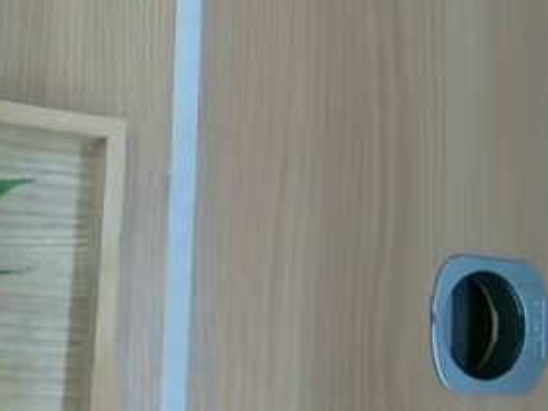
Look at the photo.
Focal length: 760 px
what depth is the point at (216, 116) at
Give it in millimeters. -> Somewhere near 344 millimeters.
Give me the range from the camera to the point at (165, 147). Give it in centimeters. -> I'd say 32.9 centimeters.
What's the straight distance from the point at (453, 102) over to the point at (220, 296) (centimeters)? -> They're about 16.6 centimeters apart.
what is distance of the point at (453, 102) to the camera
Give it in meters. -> Estimated at 0.414 meters.
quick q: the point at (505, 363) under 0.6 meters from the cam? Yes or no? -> yes
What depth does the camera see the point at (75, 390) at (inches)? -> Estimated at 11.3 inches.
